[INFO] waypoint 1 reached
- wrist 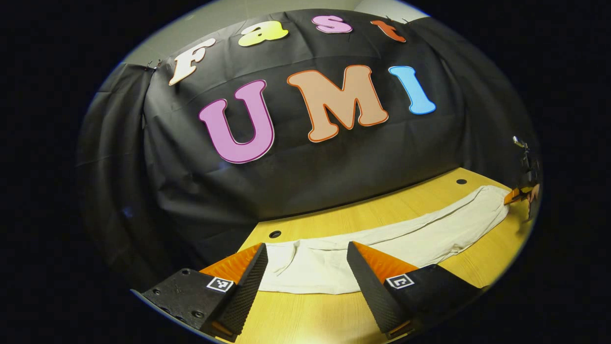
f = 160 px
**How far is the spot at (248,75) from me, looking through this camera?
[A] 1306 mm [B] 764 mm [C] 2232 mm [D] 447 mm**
[D] 447 mm

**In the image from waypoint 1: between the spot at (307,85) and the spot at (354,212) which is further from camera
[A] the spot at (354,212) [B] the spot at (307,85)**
[A] the spot at (354,212)

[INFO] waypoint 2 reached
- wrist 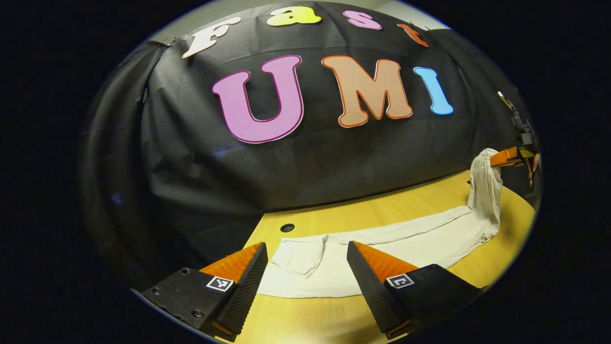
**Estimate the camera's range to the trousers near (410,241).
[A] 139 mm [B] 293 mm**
[B] 293 mm

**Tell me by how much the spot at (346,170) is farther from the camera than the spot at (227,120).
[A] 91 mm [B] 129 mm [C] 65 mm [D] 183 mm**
[A] 91 mm

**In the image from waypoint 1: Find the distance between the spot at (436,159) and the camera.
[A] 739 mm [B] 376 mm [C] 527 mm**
[C] 527 mm

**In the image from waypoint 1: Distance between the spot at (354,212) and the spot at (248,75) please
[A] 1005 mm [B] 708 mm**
[B] 708 mm

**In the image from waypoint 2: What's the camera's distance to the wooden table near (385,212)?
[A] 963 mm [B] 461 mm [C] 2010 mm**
[B] 461 mm

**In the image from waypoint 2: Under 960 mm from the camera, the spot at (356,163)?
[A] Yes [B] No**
[A] Yes

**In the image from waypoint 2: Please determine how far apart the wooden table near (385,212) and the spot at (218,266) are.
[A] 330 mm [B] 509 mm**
[B] 509 mm

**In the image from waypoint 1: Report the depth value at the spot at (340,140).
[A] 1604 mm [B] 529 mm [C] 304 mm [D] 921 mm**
[B] 529 mm

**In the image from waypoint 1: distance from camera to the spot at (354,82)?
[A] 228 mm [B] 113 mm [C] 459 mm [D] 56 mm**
[C] 459 mm

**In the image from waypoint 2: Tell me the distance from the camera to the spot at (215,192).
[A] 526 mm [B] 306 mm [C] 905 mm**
[A] 526 mm

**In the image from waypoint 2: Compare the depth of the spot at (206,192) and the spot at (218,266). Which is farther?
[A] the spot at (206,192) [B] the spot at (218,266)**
[A] the spot at (206,192)

